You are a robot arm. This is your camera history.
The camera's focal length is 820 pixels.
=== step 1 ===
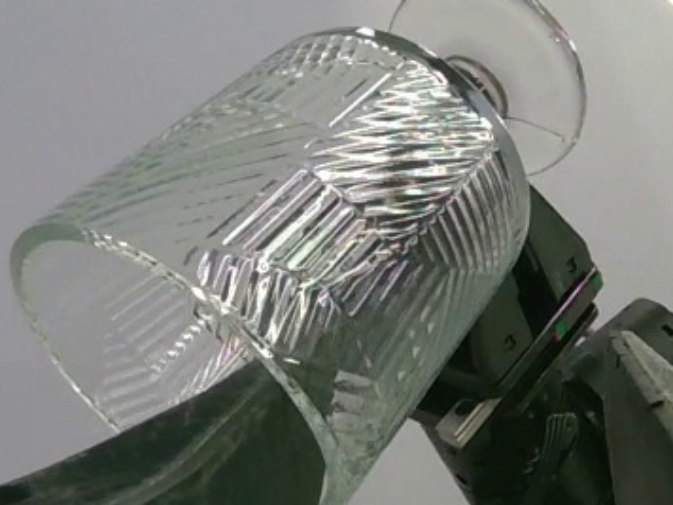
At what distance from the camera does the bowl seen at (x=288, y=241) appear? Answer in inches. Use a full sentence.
The estimated depth of the bowl seen at (x=288, y=241) from the camera is 4.8 in.
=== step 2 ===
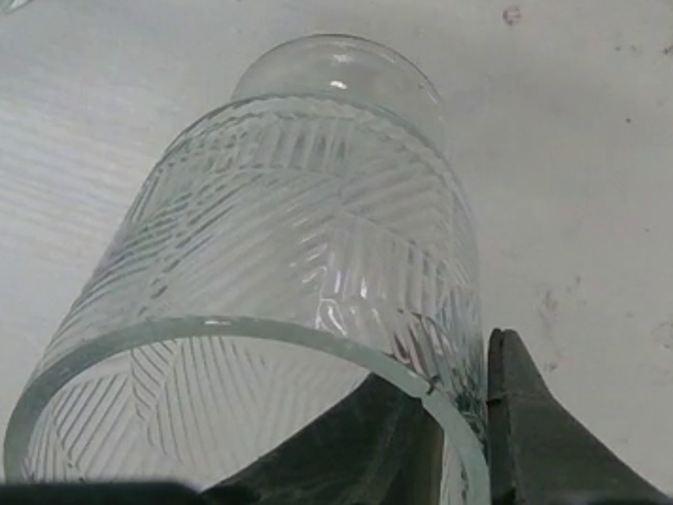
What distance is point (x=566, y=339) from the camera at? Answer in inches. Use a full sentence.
The camera sees point (x=566, y=339) at a depth of 12.5 in.
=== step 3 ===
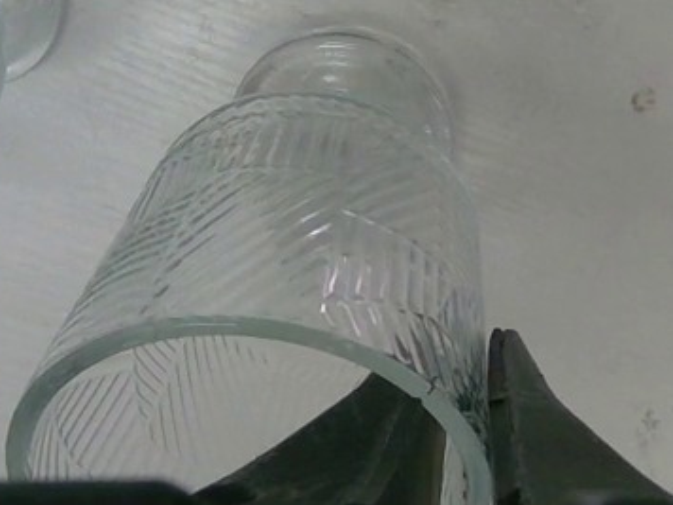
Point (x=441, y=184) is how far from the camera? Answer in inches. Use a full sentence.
Point (x=441, y=184) lies at roughly 6.0 in from the camera.
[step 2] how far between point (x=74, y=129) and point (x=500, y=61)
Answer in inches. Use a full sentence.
As the crow flies, point (x=74, y=129) to point (x=500, y=61) is 5.7 in.
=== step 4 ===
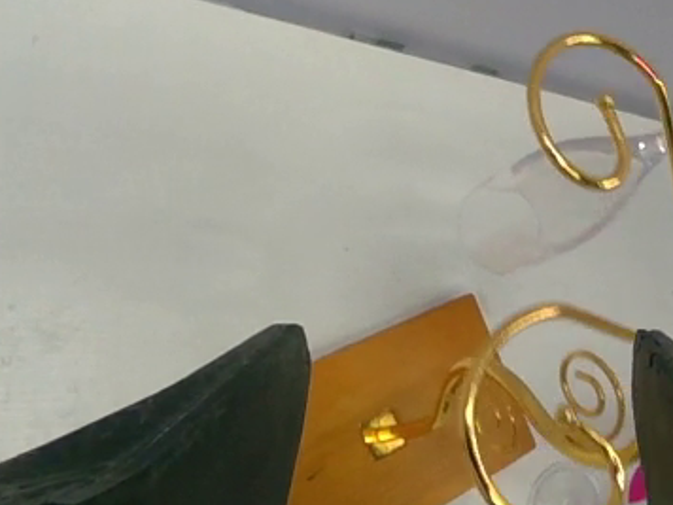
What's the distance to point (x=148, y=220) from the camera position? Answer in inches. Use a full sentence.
Point (x=148, y=220) lies at roughly 20.4 in from the camera.
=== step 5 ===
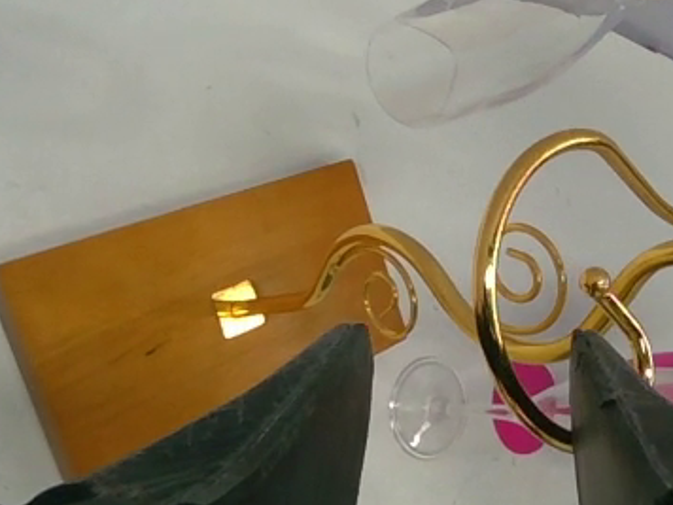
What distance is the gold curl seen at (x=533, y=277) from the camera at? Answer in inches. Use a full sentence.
The estimated depth of the gold curl seen at (x=533, y=277) from the camera is 24.4 in.
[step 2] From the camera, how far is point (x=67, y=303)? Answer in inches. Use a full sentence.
Point (x=67, y=303) appears at a camera distance of 12.2 in.
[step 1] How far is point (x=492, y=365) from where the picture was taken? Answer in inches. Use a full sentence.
The depth at point (x=492, y=365) is 9.4 in.
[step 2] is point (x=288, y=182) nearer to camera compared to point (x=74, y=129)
yes
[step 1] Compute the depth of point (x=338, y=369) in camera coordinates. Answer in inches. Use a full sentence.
The range from the camera to point (x=338, y=369) is 4.8 in.
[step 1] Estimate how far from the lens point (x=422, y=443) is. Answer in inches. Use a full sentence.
The range from the camera to point (x=422, y=443) is 29.3 in.
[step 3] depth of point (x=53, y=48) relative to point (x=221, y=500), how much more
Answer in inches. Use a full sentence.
The additional distance from the camera to point (x=53, y=48), beyond point (x=221, y=500), is 5.5 in.
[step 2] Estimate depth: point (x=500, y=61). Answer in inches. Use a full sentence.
The z-distance from the camera to point (x=500, y=61) is 11.1 in.
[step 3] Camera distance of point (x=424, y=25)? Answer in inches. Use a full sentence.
Point (x=424, y=25) is at a depth of 7.9 in.
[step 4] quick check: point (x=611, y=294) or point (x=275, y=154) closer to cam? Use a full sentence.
Weighing point (x=611, y=294) against point (x=275, y=154) for camera distance, the nearer is point (x=275, y=154).
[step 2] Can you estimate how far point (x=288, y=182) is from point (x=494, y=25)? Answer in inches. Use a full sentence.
Measured in 3D, the distance from point (x=494, y=25) to point (x=288, y=182) is 7.1 in.
